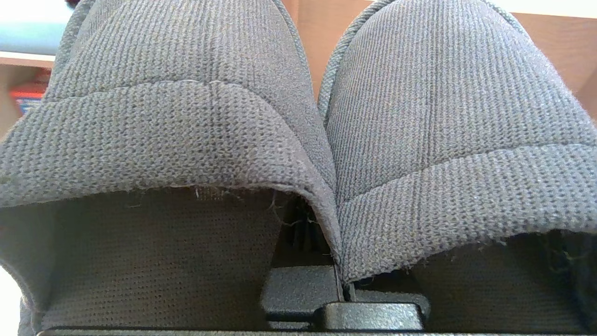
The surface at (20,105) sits 89 centimetres from the camera.
